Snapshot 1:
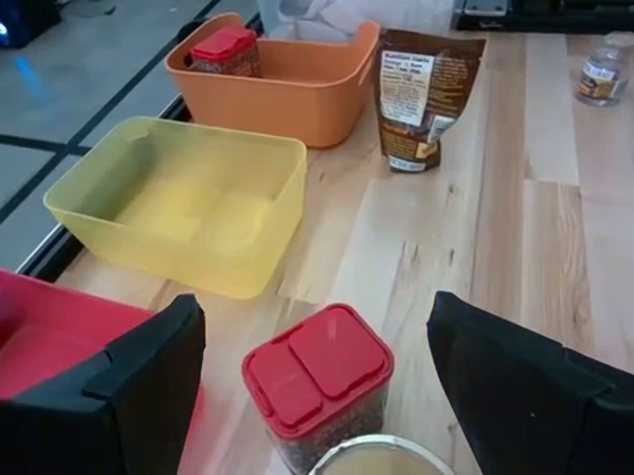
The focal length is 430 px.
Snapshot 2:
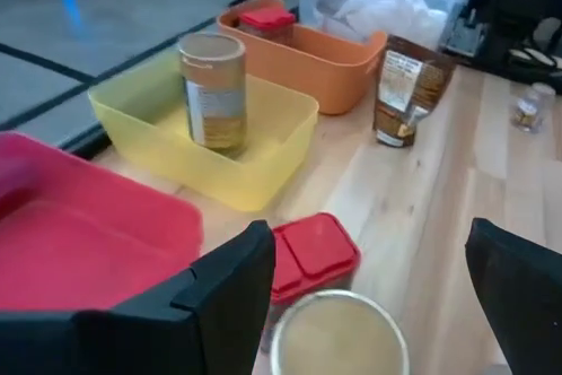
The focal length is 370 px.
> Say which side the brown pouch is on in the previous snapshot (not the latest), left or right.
right
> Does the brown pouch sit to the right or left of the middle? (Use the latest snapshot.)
right
